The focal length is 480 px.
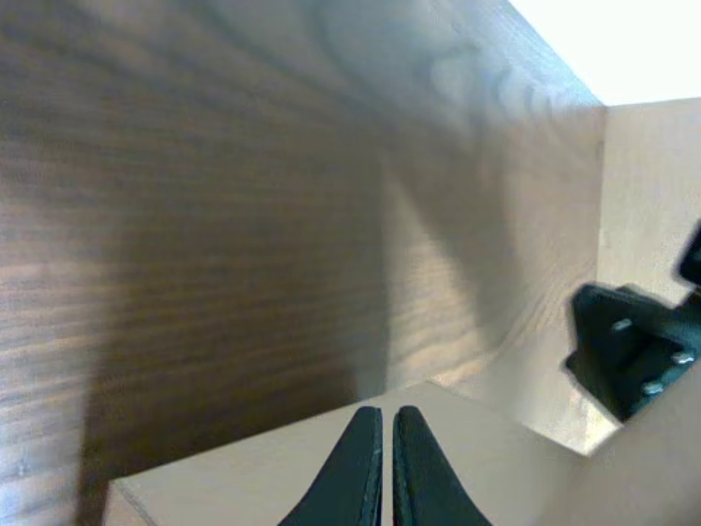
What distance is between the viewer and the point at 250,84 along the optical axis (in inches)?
8.09

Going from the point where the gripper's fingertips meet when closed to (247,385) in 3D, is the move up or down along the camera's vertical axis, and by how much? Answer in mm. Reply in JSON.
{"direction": "down", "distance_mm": 21}

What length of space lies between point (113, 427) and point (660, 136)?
901 millimetres

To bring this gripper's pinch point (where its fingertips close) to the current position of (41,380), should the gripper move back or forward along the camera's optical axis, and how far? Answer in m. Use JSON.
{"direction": "forward", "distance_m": 0.057}

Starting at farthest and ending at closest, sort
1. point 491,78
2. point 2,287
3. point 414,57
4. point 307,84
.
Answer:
point 491,78, point 414,57, point 307,84, point 2,287

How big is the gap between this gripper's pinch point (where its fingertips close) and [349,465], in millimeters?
27

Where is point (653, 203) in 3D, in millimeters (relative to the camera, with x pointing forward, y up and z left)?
(791, 104, -532)

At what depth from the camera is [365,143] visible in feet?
0.89

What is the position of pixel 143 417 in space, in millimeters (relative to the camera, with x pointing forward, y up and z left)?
(180, -57, 76)

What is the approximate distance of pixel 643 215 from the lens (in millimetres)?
802

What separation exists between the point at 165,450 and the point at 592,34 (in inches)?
23.12

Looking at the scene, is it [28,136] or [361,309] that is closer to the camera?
[28,136]

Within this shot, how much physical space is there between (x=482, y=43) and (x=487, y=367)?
295mm

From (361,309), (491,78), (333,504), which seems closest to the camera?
(333,504)

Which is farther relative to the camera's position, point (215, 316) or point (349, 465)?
point (215, 316)

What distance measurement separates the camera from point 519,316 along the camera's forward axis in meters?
0.52

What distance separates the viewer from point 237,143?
203mm

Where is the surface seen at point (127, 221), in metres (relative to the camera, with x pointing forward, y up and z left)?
(0.169, 0.014, 0.077)

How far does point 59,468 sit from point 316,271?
133 mm

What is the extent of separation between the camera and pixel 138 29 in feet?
0.55

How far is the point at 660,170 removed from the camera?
778mm

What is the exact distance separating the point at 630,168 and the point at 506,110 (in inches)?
19.87

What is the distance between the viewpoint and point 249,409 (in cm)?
22.0

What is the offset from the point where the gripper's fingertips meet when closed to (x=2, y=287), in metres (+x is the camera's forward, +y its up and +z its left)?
(0.048, 0.027, 0.106)

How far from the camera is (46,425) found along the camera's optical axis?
15.4 cm

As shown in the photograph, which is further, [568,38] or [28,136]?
[568,38]

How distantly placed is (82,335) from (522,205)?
17.30 inches
